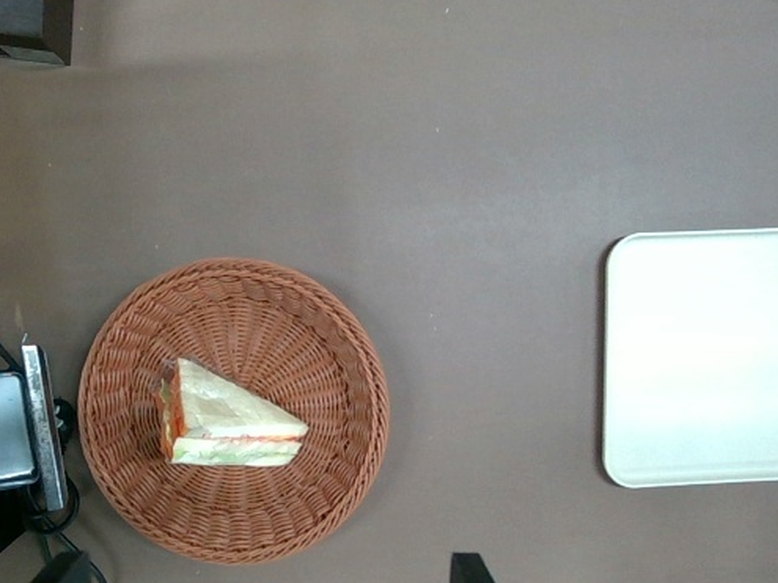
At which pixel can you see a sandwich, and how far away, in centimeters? [227, 417], 53.0cm
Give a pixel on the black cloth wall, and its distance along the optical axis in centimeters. This image doesn't seem to have a black cloth wall in it.
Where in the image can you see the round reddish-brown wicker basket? [333, 374]
